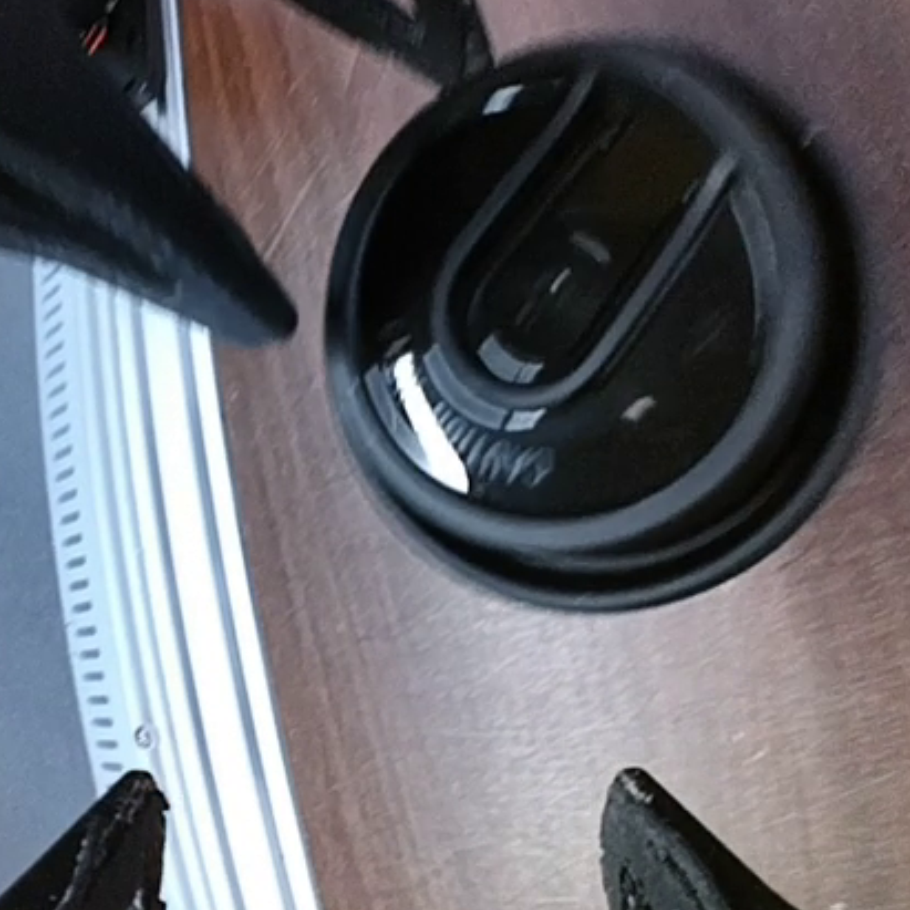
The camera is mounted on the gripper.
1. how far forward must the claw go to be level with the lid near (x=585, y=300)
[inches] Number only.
1.2
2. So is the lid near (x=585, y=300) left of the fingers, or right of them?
right
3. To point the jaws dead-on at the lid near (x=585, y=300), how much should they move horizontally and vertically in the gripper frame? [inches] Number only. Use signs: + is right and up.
[1.0, 2.5]
